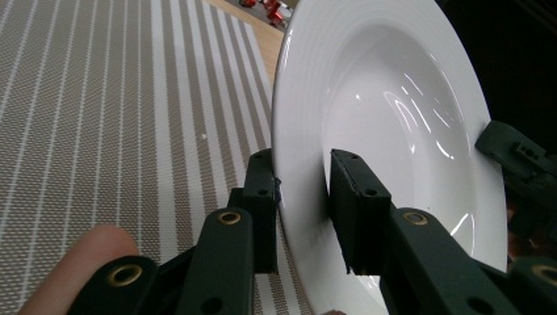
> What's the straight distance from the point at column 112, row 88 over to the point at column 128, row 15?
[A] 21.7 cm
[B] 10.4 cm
[B]
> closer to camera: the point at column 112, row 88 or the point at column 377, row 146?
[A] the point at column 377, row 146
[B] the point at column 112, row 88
[A]
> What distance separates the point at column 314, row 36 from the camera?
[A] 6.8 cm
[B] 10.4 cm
[B]
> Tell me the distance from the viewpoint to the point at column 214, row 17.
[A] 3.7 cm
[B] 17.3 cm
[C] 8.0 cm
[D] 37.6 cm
[D]
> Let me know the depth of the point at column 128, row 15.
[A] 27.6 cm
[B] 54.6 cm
[A]
